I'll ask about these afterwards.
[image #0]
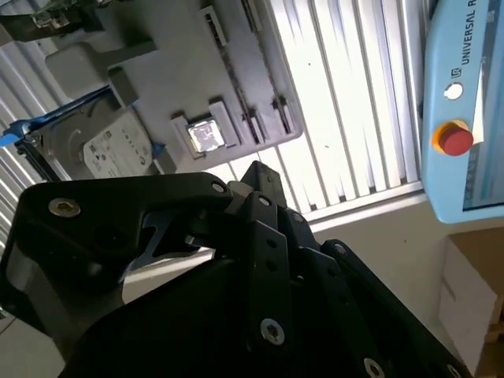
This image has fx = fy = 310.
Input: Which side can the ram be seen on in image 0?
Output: left
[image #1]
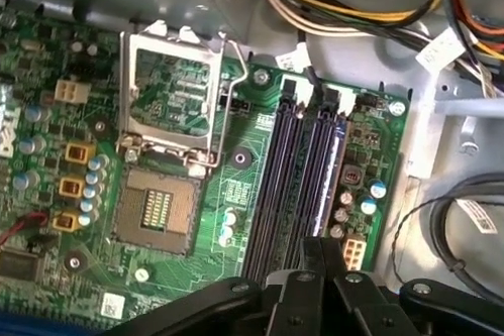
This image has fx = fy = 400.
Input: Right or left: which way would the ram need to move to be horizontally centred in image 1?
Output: left
